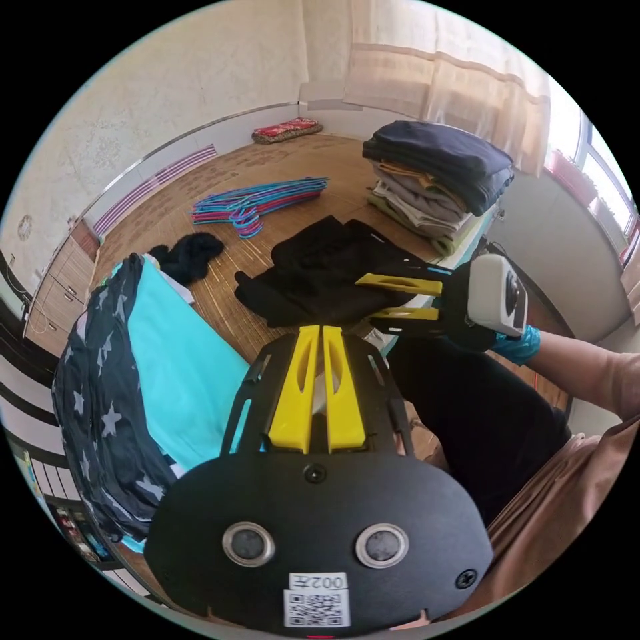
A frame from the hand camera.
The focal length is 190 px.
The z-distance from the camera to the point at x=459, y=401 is 258 mm.
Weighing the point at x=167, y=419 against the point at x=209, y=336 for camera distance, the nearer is the point at x=167, y=419.
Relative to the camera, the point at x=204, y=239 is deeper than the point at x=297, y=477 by 356 mm.
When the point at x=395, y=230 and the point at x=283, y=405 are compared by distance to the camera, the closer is the point at x=283, y=405.
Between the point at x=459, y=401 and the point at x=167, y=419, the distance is 463 mm.
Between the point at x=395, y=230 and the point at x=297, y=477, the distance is 568 mm.
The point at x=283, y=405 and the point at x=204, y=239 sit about 506 mm from each other.
